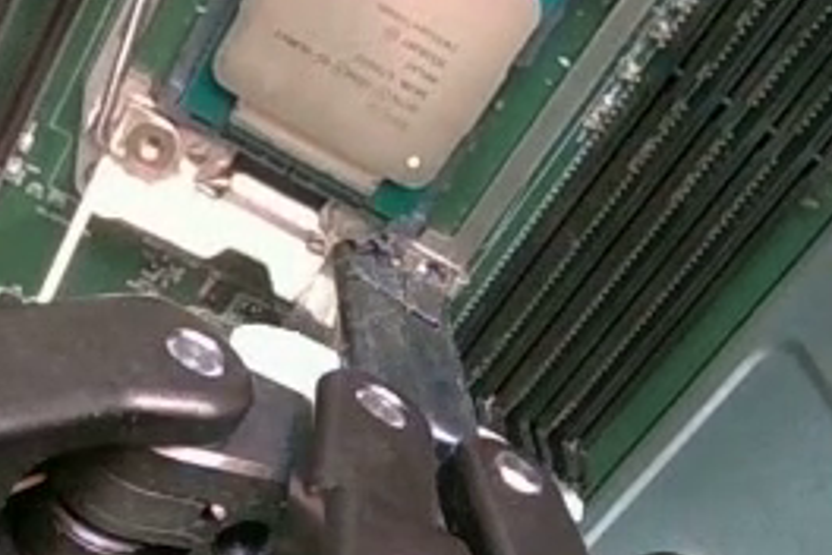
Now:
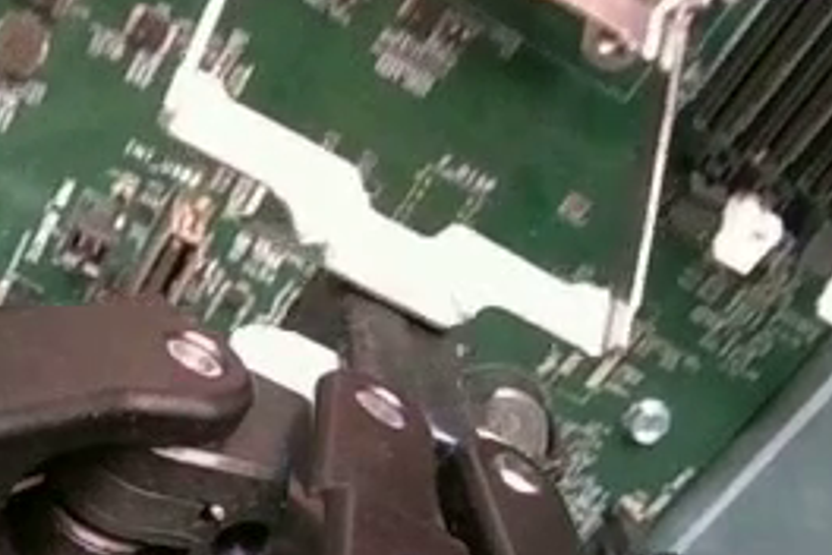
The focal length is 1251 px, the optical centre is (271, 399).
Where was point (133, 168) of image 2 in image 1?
out of view
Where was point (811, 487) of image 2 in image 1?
out of view
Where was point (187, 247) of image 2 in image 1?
hidden
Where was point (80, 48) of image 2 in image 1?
out of view
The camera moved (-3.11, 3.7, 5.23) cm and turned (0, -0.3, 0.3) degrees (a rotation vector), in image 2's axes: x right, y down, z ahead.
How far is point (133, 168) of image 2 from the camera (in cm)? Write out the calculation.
In image 1: out of view, so can't triangulate
Estimated depth ≈ 19.7 cm
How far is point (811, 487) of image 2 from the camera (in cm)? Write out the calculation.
In image 1: out of view, so can't triangulate
Estimated depth ≈ 20.4 cm
